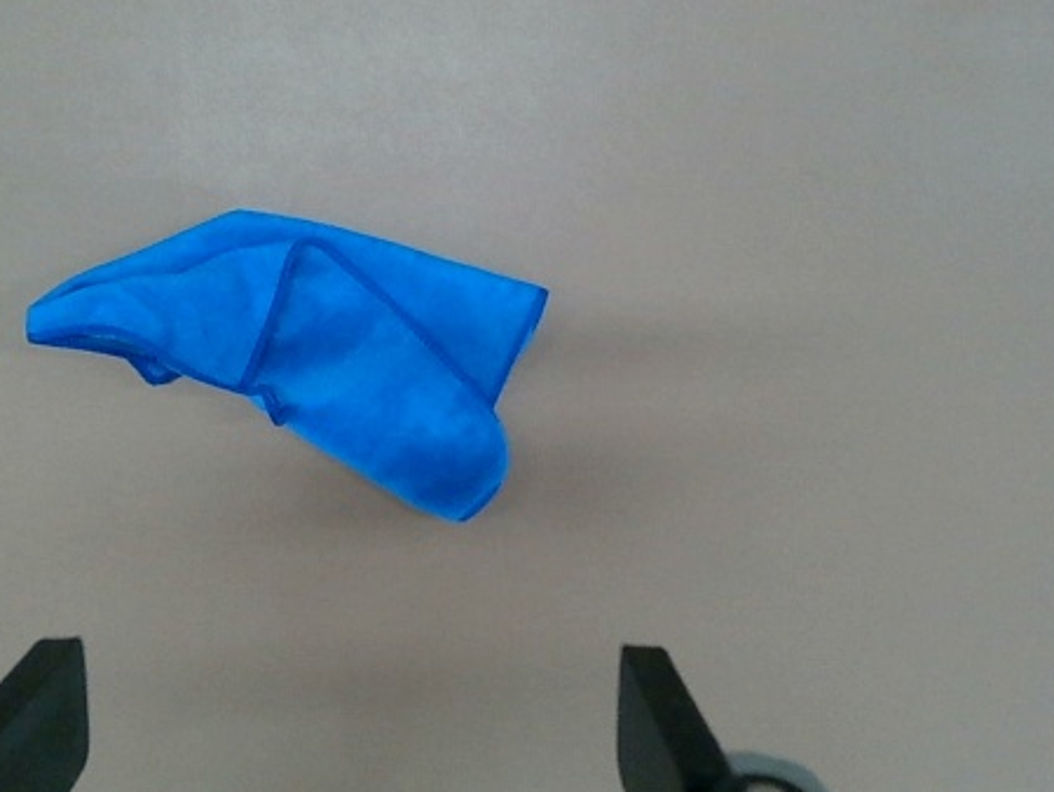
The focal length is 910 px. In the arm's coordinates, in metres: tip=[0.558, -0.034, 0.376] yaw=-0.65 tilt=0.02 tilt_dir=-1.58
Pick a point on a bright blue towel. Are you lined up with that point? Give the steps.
Bright blue towel: at (375, 347)
Where the gripper would land: (386, 350)
Offset right in the picture ≈ -0.006 m
Offset up in the picture ≈ 0.002 m
Picture right, in the arm's axes = (cos(yaw), sin(yaw)) = (cos(-0.65), sin(-0.65)) = (0.796, -0.605)
Picture up, in the arm's axes = (-sin(yaw), cos(yaw)) = (0.605, 0.796)
Move = offset right × picture right + offset up × picture up = -0.006 × (0.796, -0.605) + 0.002 × (0.605, 0.796) = (-0.004, 0.005) m
Target = tip + move = (0.558, -0.034) + (-0.004, 0.005) = (0.554, -0.029) m
Distance to move = √((-0.004)² + 0.005²) = 0.006 m
Lined up (within 0.02 m)? 0.006 < 0.02, so yes
